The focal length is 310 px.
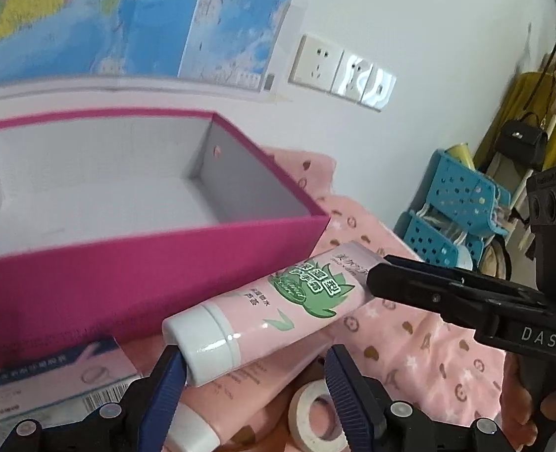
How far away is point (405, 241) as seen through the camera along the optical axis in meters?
0.901

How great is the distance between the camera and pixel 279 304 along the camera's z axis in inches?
5.85

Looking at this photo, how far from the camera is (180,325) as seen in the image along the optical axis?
12.4cm

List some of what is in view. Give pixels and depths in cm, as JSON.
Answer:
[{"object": "white cap", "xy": [203, 343], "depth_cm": 12.1}, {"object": "blue-white carton", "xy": [53, 400], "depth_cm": 10.5}, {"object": "open magenta box", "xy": [107, 266], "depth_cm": 14.6}]

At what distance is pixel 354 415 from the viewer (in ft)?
0.241

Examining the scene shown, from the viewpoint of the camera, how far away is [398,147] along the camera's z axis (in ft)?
2.238

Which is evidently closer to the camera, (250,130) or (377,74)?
(250,130)

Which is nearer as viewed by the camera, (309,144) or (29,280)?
(29,280)

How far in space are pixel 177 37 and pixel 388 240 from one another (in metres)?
0.427

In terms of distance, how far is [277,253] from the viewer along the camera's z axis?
22.9cm

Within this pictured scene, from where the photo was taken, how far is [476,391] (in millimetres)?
257

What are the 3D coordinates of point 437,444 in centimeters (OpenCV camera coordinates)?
(4.4, 5.4, 5.6)

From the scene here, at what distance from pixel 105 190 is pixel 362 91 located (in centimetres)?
46.1

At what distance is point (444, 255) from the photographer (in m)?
0.789

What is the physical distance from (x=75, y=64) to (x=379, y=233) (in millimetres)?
501

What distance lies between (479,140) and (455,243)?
0.469 metres

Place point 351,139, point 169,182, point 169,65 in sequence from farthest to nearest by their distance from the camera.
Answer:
point 351,139 > point 169,182 > point 169,65

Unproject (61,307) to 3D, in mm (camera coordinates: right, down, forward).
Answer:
(-126, 44, 141)
